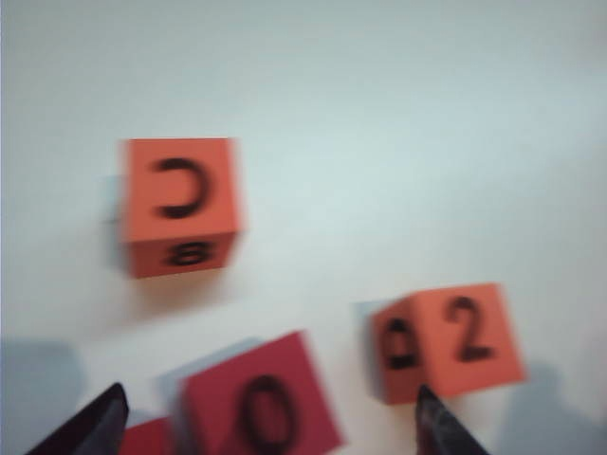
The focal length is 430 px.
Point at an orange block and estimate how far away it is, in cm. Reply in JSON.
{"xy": [182, 222], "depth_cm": 18.7}
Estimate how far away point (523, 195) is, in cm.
31.5
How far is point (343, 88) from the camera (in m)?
0.31
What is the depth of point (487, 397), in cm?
24.9
